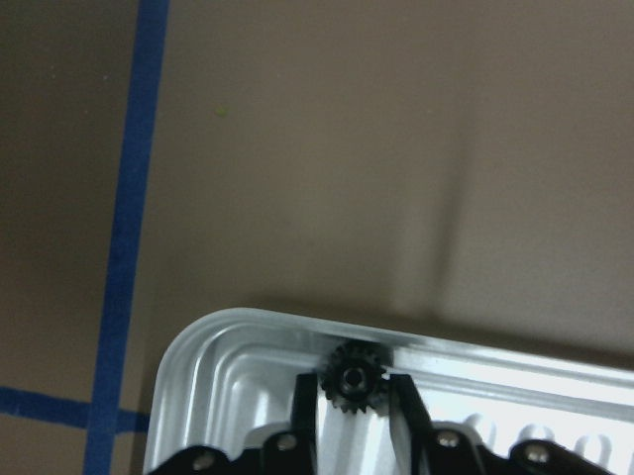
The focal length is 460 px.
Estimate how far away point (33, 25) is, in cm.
15.3
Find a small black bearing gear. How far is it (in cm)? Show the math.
Position in the image: (353, 383)
Endpoints: (354, 341), (354, 413)
Apparent span = 413 − 341 = 72 px
Physical span ≈ 2.2 cm
Distance = focal length × physical span ÷ apparent span = 460 × 2.2 ÷ 72 = 14.1 cm
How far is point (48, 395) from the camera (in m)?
0.163
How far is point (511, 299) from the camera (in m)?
0.158
